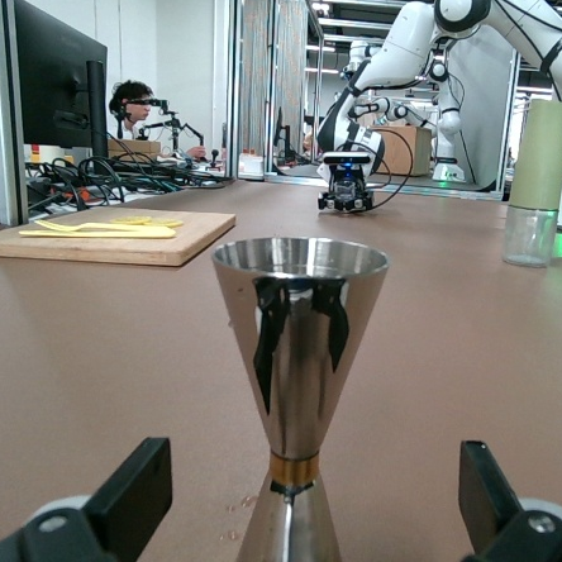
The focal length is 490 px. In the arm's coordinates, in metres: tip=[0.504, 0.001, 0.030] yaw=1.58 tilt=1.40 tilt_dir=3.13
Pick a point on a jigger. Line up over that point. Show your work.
Jigger: pixel (300, 296)
Where the gripper would land: (317, 449)
Gap right in the picture ≈ -0.005 m
Gap up in the picture ≈ -0.034 m (measured in the arm's xy plane; from this camera angle, the point appears above the landing spot)
Picture right, in the arm's axes = (cos(yaw), sin(yaw)) = (cos(1.58), sin(1.58)) = (-0.009, 1.000)
Picture up, in the arm's axes = (-sin(yaw), cos(yaw)) = (-1.000, -0.009)
Move = gap right · picture right + gap up · picture up = -0.005 · (-0.009, 1.000) + (-0.034) · (-1.000, -0.009) = (0.034, -0.005) m
Goal = tip + move = (0.504, 0.001) + (0.034, -0.005) = (0.538, -0.004) m
Distance to move = √(0.034² + (-0.005)²) = 0.034 m
Lined up to begin with (within 0.02 m)? 0.034 ≥ 0.02, so no
